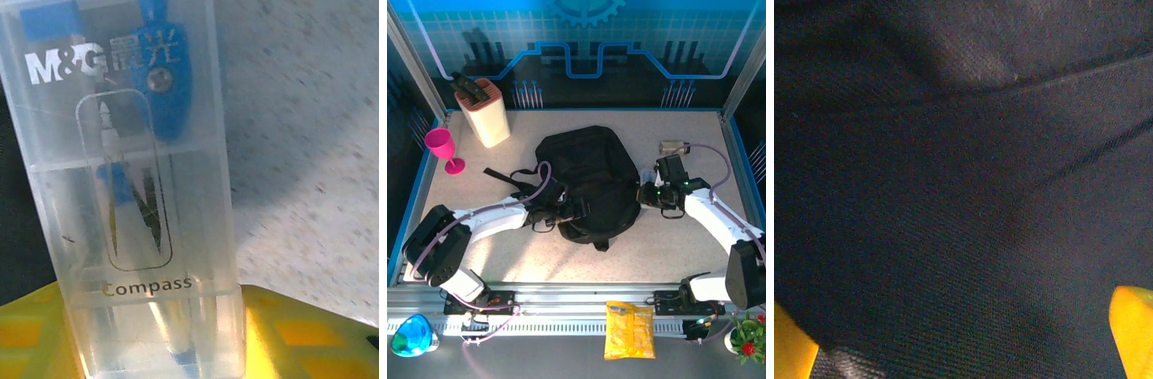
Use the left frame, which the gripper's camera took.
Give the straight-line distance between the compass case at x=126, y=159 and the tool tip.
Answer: 4.2cm, roughly.
